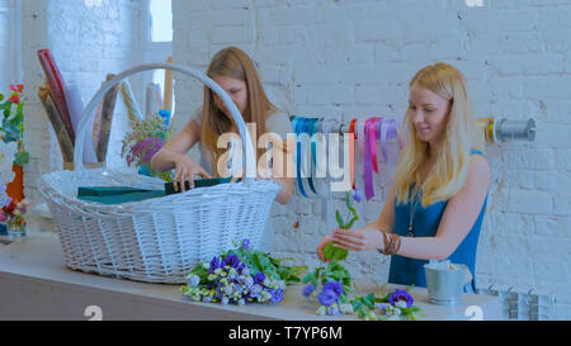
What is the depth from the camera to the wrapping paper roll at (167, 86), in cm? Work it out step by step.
Edges: (170, 56), (167, 109)
Real size parallel to the image plane ≈ 28.1 cm
Apparent size = sqrt((170 - 167)^2 + (109 - 56)^2) = 53 px
Focal length ≈ 670 px
Depth = focal length * real size / apparent size = 670 * 28.1 / 53 = 355.2 cm
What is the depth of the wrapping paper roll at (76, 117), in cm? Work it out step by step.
Edges: (69, 82), (94, 162)
Real size parallel to the image plane ≈ 38.9 cm
Apparent size = sqrt((94 - 69)^2 + (162 - 82)^2) = 84 px
Depth = focal length * real size / apparent size = 670 * 38.9 / 84 = 310.3 cm
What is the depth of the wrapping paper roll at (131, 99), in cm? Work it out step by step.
Edges: (123, 80), (136, 121)
Real size parallel to the image plane ≈ 20.8 cm
Apparent size = sqrt((136 - 123)^2 + (121 - 80)^2) = 43 px
Depth = focal length * real size / apparent size = 670 * 20.8 / 43 = 324.1 cm
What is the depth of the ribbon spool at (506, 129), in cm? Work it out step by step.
Edges: (477, 125), (536, 125)
Real size parallel to the image plane ≈ 18.3 cm
Apparent size = 536 - 477 = 59 px
Depth = focal length * real size / apparent size = 670 * 18.3 / 59 = 207.8 cm
